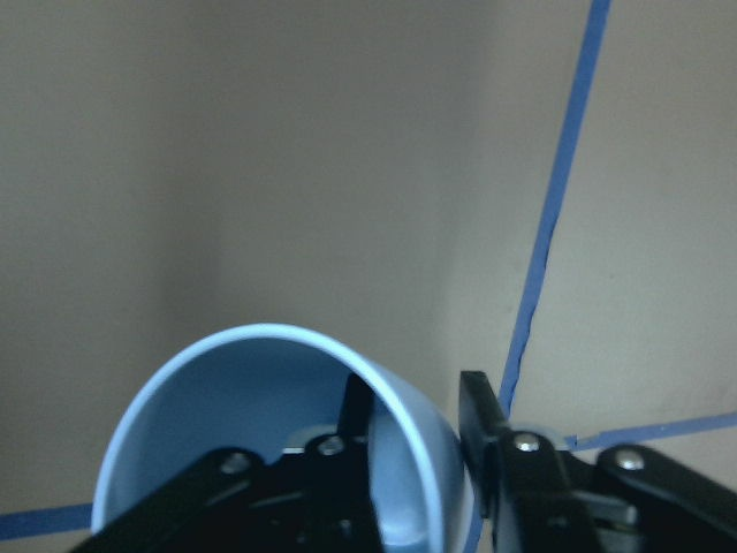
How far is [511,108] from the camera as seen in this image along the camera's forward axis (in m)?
0.202

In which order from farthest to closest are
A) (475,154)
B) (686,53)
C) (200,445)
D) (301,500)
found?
(686,53), (475,154), (200,445), (301,500)

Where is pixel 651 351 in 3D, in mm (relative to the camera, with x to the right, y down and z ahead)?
(144, 41, 284)

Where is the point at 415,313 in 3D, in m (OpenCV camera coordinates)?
(0.015, 0.015, 0.211)

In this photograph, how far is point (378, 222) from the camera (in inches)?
7.54

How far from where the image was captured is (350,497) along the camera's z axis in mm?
91

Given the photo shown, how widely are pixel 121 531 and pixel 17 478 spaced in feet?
0.350

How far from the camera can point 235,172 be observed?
165 mm

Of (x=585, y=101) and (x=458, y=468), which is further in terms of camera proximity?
(x=585, y=101)

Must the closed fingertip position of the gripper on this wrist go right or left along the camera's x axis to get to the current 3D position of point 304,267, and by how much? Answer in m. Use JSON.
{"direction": "left", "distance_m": 0.036}

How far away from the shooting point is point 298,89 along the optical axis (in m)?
0.166

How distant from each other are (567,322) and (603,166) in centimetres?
7.1

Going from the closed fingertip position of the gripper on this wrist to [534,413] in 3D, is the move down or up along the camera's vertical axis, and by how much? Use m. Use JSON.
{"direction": "down", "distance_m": 0.028}

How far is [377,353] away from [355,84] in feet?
0.322

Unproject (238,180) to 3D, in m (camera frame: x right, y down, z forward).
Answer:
(-0.043, -0.029, 0.166)

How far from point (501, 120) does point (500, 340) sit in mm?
93

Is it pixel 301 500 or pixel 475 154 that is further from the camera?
pixel 475 154

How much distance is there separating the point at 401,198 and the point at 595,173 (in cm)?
9.4

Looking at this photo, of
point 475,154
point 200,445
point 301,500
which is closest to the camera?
point 301,500

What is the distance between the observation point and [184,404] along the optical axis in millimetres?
149

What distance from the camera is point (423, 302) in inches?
8.29

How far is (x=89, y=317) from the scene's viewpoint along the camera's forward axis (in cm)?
16.0

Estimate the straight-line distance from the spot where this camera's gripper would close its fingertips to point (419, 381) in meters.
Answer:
0.063

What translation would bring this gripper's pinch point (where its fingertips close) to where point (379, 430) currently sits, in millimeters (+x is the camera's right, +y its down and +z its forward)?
(-11, -3, -37)

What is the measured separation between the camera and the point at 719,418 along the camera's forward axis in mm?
335

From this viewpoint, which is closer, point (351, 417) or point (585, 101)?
point (351, 417)

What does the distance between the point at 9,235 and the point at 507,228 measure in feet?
0.553
